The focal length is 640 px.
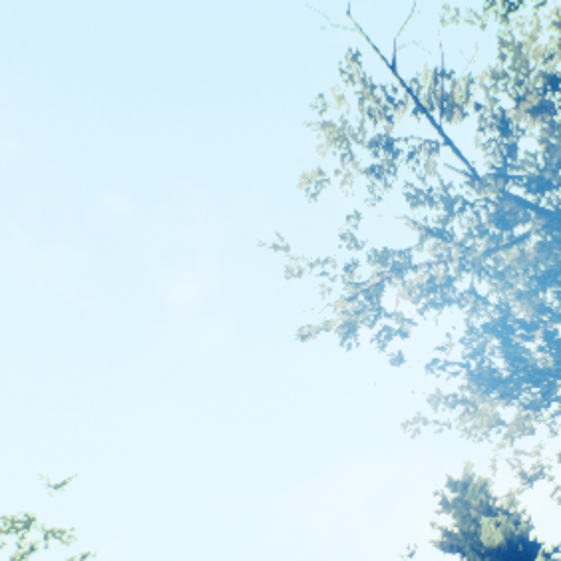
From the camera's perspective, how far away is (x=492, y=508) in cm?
2408

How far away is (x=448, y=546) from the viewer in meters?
25.2

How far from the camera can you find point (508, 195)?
57.2 feet

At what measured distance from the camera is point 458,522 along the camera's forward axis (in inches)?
994

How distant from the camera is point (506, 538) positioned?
75.6 feet

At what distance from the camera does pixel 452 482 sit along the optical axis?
26.5 meters

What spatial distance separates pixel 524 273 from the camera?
18797 mm
